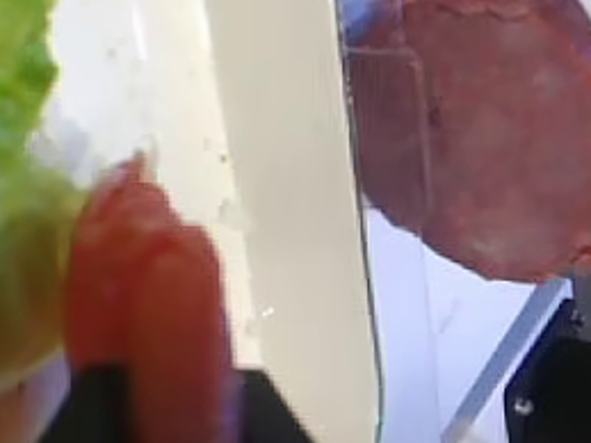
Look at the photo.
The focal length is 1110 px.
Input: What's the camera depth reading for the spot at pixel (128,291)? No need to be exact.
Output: 105 millimetres
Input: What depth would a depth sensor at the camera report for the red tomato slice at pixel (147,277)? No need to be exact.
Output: 103 millimetres
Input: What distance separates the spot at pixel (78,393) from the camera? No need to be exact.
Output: 107 millimetres
